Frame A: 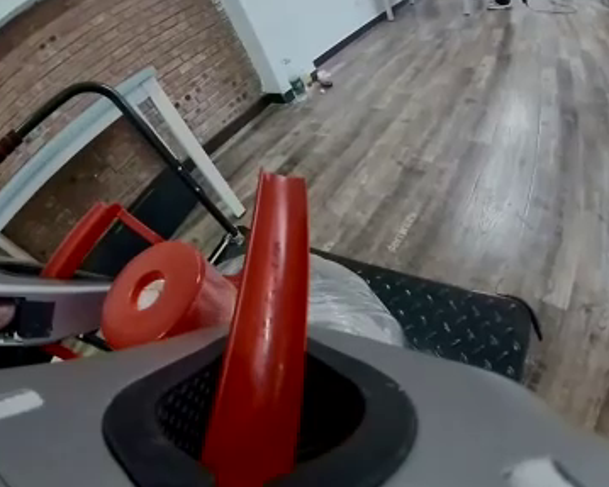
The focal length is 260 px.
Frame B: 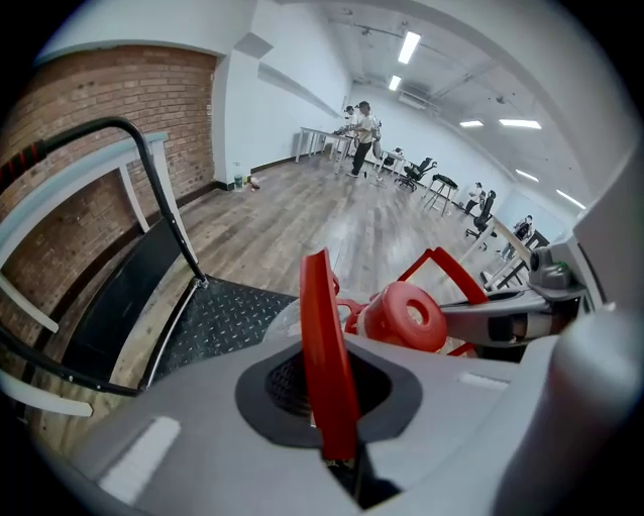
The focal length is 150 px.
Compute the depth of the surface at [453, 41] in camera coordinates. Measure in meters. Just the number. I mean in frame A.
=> 1.49
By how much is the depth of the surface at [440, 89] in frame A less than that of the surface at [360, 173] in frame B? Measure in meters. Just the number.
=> 2.28
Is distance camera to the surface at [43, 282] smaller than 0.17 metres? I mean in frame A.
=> Yes
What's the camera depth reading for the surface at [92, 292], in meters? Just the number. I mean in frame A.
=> 0.12
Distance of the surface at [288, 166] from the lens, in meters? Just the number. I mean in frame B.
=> 2.51
